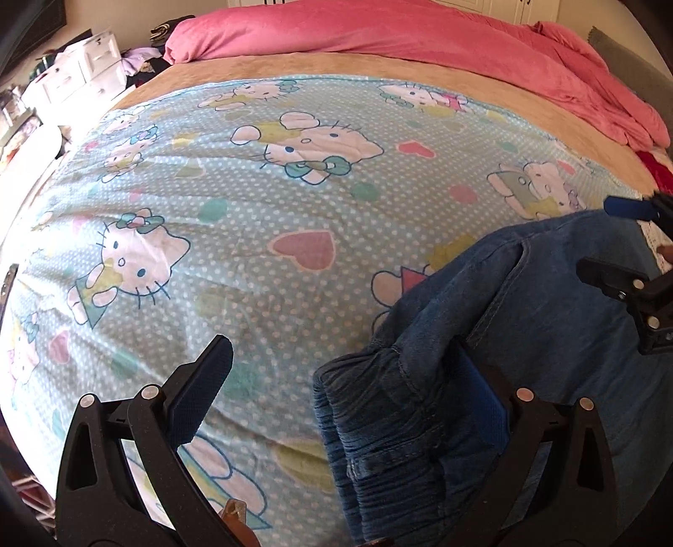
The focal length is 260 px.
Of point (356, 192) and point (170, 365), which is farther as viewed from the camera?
point (356, 192)

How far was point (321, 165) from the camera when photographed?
0.182 m

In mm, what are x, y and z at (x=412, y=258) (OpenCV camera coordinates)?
(44, -6, 145)

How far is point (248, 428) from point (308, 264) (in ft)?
0.298

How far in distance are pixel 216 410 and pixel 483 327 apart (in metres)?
0.132

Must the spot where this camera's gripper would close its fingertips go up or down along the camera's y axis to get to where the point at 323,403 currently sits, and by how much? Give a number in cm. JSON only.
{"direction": "down", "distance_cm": 1.8}

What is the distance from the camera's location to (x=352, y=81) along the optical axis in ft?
0.903

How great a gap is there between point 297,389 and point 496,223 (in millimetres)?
169

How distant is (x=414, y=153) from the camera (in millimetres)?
194

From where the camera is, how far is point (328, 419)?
0.300 feet

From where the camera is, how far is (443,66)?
366 mm

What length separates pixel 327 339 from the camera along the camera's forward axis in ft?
0.400

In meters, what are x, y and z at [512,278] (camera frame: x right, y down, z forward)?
(0.095, 0.006, 0.116)

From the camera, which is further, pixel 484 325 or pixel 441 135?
pixel 441 135

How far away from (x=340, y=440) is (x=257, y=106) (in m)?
0.308

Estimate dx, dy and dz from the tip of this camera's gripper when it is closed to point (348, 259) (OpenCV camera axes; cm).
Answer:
(0.7, -4.0, 1.3)

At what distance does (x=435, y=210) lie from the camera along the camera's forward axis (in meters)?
0.163

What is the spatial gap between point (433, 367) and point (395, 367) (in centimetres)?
1.5

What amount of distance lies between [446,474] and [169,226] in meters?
0.217

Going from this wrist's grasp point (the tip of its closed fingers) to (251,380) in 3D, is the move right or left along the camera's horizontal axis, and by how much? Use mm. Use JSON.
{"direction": "left", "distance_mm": 40}

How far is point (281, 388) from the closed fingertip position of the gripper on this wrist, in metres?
0.039

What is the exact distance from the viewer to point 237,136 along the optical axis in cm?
20.6

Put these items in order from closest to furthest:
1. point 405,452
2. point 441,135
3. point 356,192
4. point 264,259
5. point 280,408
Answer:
1. point 405,452
2. point 280,408
3. point 264,259
4. point 356,192
5. point 441,135

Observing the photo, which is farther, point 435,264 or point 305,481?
point 435,264

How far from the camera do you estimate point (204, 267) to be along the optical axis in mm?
140

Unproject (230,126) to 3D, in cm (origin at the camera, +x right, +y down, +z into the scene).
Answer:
(-10.6, -14.3, 21.8)

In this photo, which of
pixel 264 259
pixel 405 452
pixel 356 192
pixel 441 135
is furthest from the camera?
pixel 441 135
